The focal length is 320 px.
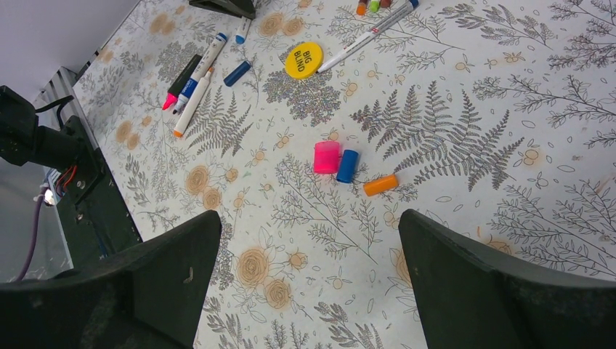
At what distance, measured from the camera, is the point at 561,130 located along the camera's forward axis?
0.246m

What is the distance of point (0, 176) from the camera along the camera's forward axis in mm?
683

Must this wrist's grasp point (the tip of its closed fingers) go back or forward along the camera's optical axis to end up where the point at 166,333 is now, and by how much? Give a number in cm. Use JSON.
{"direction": "back", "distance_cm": 5.4}

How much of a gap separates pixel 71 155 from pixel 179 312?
0.563m

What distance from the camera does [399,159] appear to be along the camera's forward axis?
0.978 feet

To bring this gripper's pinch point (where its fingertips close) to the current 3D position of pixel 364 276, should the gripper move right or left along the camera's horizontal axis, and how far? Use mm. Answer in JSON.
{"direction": "right", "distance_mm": 48}

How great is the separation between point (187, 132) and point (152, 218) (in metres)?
0.128

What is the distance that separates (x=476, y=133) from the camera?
274 mm

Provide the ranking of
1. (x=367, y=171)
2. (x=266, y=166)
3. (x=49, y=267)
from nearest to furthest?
1. (x=367, y=171)
2. (x=266, y=166)
3. (x=49, y=267)

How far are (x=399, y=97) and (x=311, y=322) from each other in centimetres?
23.4

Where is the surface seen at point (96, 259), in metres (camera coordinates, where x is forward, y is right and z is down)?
(0.446, -0.307, 0.116)

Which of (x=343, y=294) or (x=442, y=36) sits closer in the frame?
(x=343, y=294)

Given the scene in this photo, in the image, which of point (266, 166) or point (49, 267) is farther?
point (49, 267)

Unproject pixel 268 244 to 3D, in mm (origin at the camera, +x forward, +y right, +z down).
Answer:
(333, -45, 70)

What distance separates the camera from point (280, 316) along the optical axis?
0.303 meters

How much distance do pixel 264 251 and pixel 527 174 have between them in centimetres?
25.0

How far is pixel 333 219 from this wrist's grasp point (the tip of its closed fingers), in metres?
0.163

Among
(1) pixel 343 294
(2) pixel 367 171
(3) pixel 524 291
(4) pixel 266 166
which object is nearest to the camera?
(3) pixel 524 291

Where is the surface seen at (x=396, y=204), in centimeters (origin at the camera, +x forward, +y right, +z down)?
(28.6, 7.8, 2.4)

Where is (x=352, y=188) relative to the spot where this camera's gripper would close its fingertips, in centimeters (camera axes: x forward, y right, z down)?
(16.0, 4.2, -0.8)

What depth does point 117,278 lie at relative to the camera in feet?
0.240

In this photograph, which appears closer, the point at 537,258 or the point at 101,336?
the point at 101,336

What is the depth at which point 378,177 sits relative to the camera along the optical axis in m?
0.302

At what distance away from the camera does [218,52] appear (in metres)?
0.465

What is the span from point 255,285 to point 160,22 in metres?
0.521

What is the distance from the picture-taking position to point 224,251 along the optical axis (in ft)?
1.165

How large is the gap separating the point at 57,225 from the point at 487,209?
633mm
